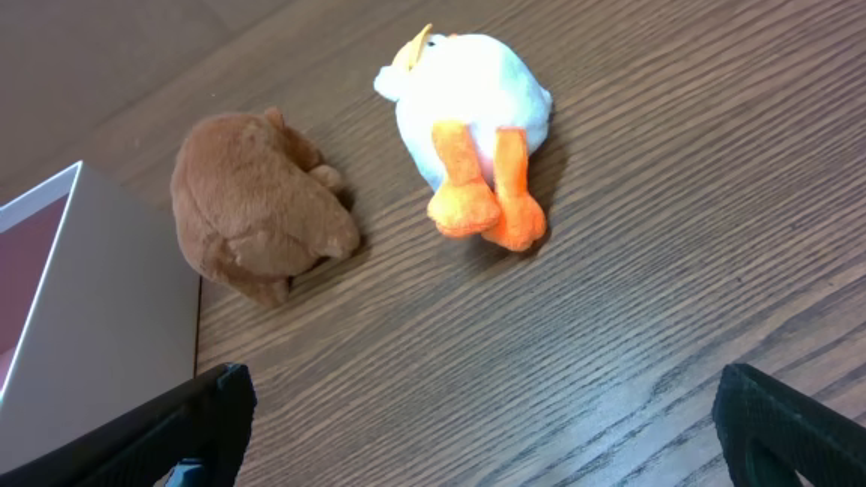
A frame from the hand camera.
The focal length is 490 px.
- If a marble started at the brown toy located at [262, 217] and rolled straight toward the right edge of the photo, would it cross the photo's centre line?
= yes
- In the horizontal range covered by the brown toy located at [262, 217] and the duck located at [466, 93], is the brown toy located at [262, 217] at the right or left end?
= left
